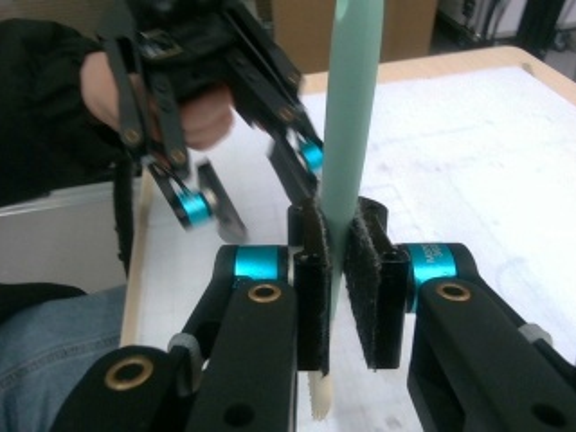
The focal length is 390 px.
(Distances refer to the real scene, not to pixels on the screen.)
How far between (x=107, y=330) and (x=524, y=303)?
35.3 centimetres

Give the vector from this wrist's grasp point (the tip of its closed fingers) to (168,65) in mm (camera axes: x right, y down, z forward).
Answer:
(-68, -78, 76)

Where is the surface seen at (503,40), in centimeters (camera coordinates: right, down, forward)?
(97.9, -79.9, 174.9)

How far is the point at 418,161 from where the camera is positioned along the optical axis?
0.411m

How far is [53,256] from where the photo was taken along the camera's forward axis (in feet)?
3.976

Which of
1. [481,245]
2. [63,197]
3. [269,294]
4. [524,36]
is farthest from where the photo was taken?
[63,197]

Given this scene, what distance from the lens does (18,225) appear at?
1324mm

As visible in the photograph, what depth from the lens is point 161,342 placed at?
28.4cm

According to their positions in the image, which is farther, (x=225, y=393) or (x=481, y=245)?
(x=481, y=245)

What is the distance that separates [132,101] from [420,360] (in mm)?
163

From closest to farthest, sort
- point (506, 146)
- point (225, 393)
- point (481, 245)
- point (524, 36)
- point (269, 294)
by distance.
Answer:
point (225, 393) → point (269, 294) → point (481, 245) → point (506, 146) → point (524, 36)

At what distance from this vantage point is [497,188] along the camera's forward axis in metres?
0.371

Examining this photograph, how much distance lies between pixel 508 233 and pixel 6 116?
40.0cm

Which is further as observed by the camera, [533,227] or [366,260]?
[533,227]

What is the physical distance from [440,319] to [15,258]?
145.3 cm

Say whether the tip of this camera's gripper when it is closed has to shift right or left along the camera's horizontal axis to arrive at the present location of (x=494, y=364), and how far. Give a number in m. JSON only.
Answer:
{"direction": "right", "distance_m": 0.017}

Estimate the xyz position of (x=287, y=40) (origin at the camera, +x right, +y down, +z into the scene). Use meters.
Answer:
(-0.003, -0.797, 1.771)

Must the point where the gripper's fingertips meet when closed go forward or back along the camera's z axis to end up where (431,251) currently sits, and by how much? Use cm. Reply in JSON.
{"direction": "back", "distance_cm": 2.7}

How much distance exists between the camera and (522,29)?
1.194m

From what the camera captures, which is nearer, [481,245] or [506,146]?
[481,245]

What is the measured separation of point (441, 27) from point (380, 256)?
2442mm

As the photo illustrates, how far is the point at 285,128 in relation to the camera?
19.3 cm

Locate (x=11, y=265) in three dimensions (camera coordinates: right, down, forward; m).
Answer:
(-0.840, 0.151, 1.196)

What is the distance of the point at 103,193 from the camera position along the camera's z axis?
4.621 feet

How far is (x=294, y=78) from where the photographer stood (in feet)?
0.650

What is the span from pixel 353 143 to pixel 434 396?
0.174 feet

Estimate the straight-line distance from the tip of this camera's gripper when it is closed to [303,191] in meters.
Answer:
0.078
